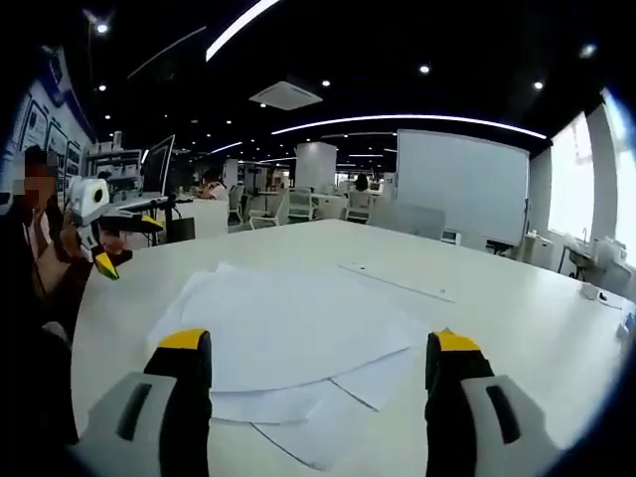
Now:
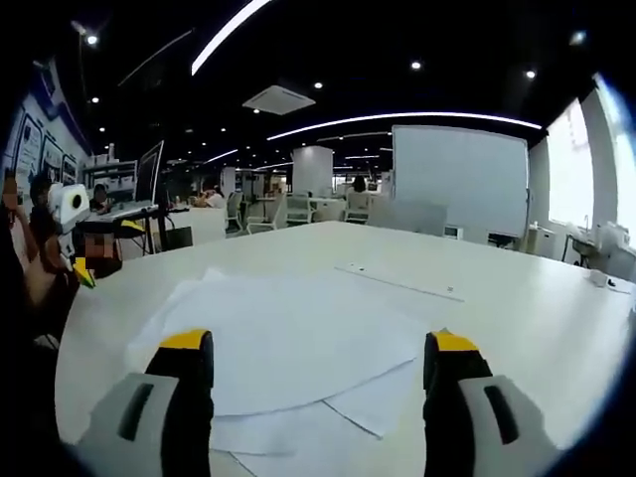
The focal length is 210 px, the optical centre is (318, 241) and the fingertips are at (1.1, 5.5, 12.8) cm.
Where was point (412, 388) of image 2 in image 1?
[407, 371]
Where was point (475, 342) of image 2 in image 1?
[475, 341]
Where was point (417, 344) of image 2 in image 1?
[412, 336]
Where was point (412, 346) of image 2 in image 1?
[408, 338]
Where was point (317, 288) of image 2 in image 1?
[322, 284]
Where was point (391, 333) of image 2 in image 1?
[388, 326]
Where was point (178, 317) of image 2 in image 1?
[193, 307]
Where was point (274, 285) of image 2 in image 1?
[282, 280]
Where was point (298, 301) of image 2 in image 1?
[305, 295]
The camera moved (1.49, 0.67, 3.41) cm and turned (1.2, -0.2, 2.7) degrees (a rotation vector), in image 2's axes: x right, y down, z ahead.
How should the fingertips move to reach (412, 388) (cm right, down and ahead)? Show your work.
In image 1: (407, 371)
Lens distortion: too large to triangulate
Estimated depth ≈ 14.7 cm
Right of the camera ≈ 8.9 cm
Down from the camera ≈ 13.9 cm
From the fingertips = (right, down, depth) - fingertips = (8.9, 13.9, 14.7) - (1.1, 5.5, 12.8) = (7.8, 8.4, 1.9) cm
Between the fingers? no
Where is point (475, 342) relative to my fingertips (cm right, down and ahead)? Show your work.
In image 1: (475, 341)
Lens distortion: too large to triangulate
Estimated depth ≈ 19.2 cm
Right of the camera ≈ 20.6 cm
Down from the camera ≈ 13.2 cm
From the fingertips = (right, down, depth) - fingertips = (20.6, 13.2, 19.2) - (1.1, 5.5, 12.8) = (19.5, 7.7, 6.4) cm
Between the fingers? no
